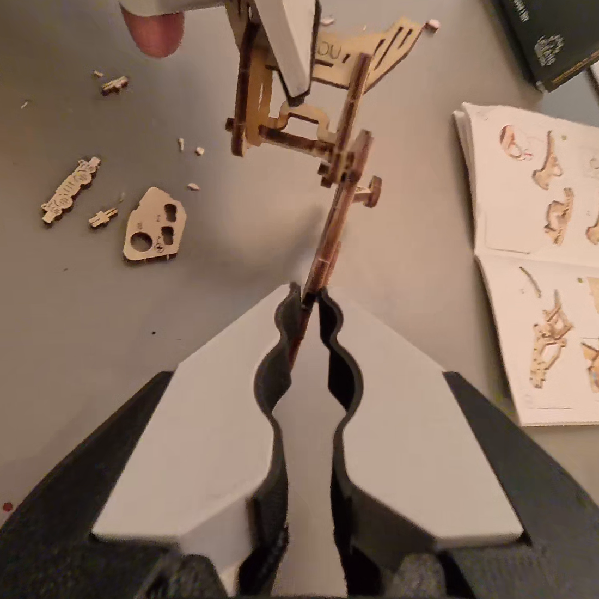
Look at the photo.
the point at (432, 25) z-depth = 27 centimetres
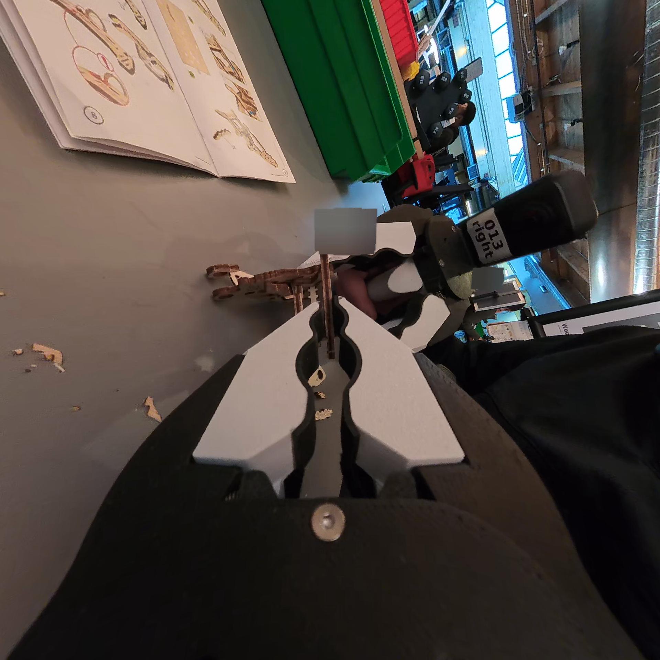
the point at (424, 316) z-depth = 20 centimetres
